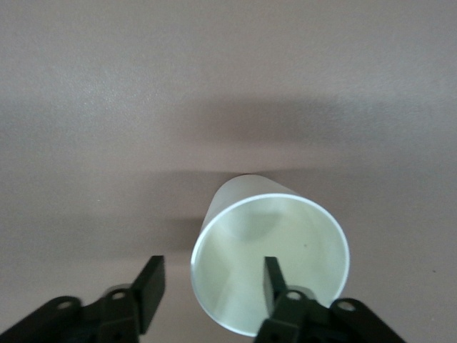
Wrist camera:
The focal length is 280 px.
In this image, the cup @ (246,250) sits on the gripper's right.
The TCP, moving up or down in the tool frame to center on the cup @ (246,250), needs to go 0.2 centimeters up.
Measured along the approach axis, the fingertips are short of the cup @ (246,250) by 4.2 centimeters.
